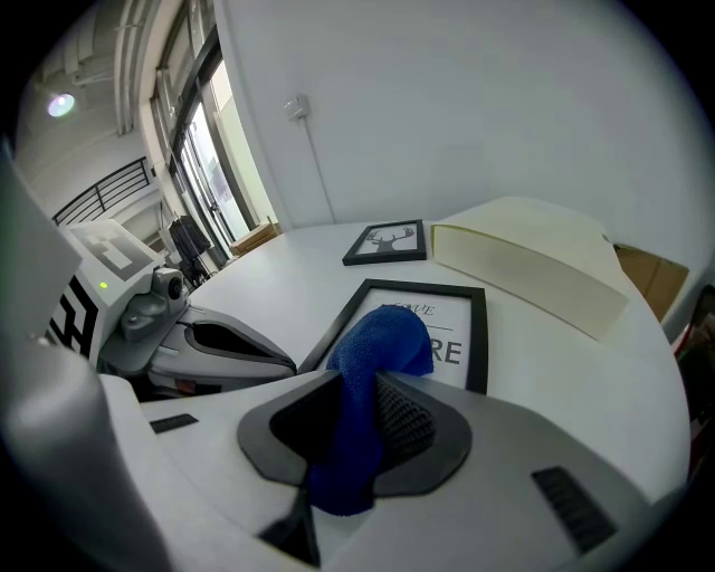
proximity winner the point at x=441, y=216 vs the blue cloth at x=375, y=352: The blue cloth at x=375, y=352.
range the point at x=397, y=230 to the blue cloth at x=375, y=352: 344 mm.
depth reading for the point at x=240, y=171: 1243 mm.
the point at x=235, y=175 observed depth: 1253 mm.
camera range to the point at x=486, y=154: 321 mm.
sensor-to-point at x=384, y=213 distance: 588 mm.
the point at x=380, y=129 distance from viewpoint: 408 mm.
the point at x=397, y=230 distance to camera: 391 mm.
